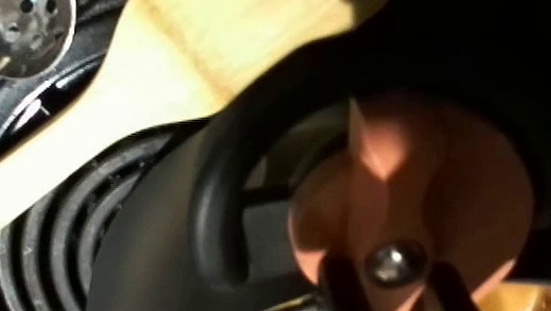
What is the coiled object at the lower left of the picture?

A stove burner

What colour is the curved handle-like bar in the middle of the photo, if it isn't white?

Black

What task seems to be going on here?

A gripper seems to be handling kitchen items on a stovetop.

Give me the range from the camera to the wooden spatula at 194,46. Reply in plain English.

Somewhere near 27.9 cm.

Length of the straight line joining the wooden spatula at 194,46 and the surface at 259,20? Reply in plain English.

That's roughly 2.4 cm.

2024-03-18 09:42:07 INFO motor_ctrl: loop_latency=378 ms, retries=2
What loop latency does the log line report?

The log line reports a loop latency of 378 ms.

